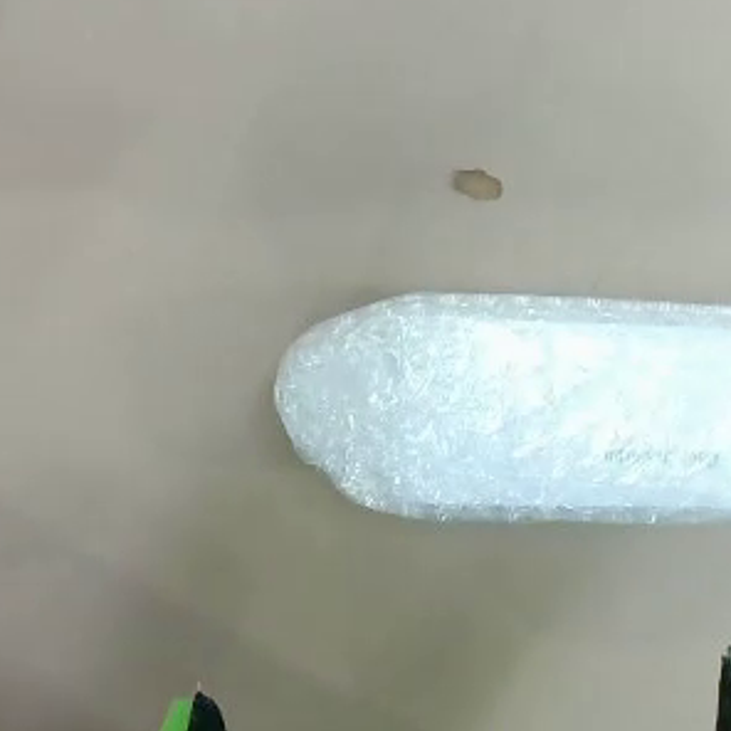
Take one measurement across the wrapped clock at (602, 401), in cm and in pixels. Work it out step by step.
Actual size ≈ 5.6 cm
Edge pixels: (600, 522), (604, 300)
Size in pixels = √((604 - 600)² + (522 - 300)²) = 222 px
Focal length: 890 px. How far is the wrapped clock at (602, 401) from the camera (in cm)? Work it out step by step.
Distance = focal length × actual size / size in pixels = 890 × 5.6 / 222 = 22.5 cm
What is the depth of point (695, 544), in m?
0.30
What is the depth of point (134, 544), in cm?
29.4
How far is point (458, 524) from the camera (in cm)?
29.8
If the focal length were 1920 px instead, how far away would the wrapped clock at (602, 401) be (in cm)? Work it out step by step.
Distance = focal length × actual size / size in pixels = 1920 × 5.6 / 222 = 48.4 cm
